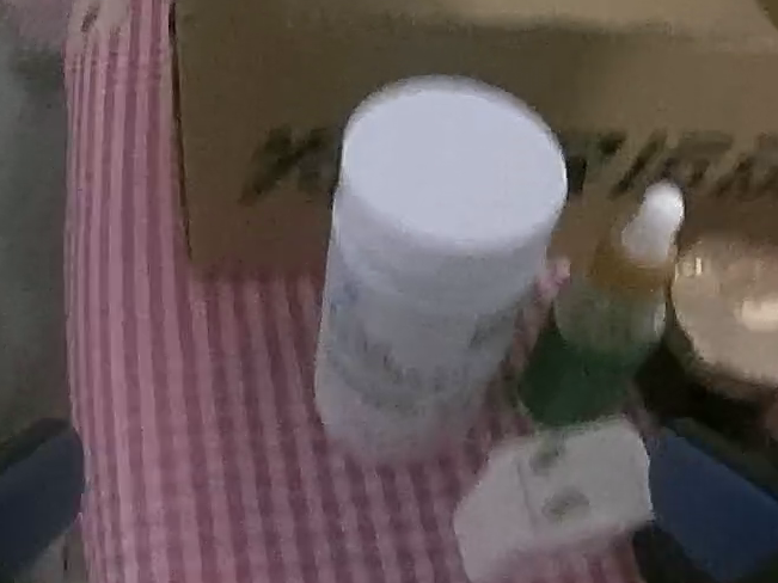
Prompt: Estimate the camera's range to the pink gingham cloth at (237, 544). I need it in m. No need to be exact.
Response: roughly 0.24 m

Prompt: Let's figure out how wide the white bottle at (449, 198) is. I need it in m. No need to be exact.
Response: roughly 0.05 m

